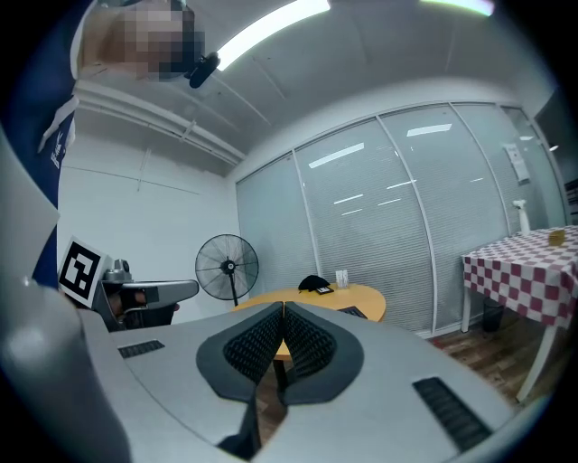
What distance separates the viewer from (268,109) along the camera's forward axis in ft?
6.032

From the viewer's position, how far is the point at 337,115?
132.2 cm

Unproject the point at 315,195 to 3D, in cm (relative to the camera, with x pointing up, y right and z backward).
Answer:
(39.7, 28.5, -143.5)

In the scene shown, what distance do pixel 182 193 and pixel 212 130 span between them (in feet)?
3.950

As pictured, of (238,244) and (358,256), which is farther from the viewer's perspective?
(238,244)

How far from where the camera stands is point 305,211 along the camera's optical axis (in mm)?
1482

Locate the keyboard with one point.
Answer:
[356,313]

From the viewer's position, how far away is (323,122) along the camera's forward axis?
140.4 centimetres

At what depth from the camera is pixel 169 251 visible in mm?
1217

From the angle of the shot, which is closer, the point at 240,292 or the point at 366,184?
the point at 366,184

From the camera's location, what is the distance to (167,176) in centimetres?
132.9

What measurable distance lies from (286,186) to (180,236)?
1.421 meters

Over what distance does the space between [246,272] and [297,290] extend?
0.723 metres

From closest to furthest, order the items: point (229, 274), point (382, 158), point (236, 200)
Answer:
point (382, 158) < point (229, 274) < point (236, 200)

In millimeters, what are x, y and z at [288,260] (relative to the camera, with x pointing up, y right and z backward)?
(-328, -9, -1541)

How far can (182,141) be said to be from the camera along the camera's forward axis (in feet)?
4.183

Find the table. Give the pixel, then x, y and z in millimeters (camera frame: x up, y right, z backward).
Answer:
[362, 294], at (-388, 458, -751)

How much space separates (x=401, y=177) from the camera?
1.022 m

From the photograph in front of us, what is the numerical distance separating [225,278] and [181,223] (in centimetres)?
85.6
